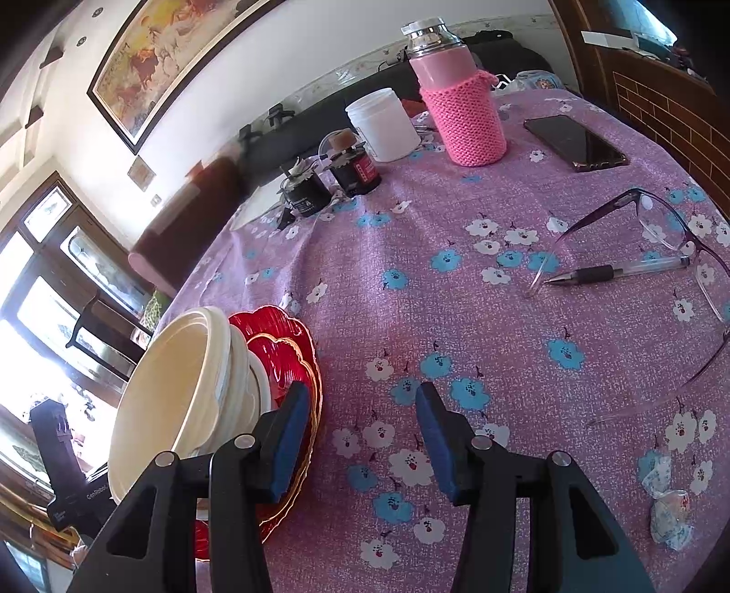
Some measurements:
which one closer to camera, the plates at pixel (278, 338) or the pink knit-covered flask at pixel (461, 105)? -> The plates.
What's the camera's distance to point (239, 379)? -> About 12.4 cm.
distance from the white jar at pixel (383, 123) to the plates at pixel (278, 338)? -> About 34.4 cm.
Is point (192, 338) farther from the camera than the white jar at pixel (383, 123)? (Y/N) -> N.
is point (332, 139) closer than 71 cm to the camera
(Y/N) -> Y.
